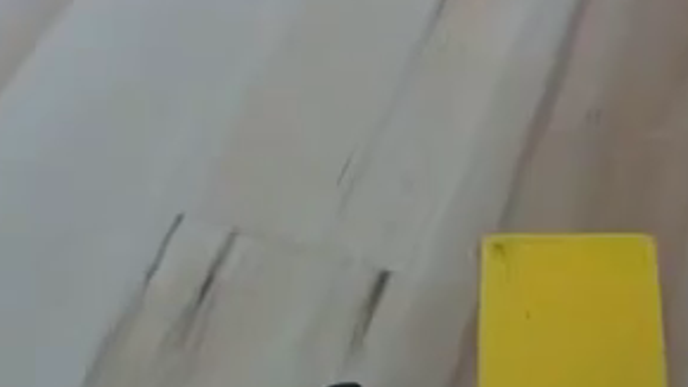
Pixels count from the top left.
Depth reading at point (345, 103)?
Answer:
I'd estimate 127 millimeters.
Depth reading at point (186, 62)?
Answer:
I'd estimate 138 millimeters.
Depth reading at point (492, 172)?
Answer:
I'd estimate 115 millimeters.
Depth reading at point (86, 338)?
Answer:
I'd estimate 114 millimeters.
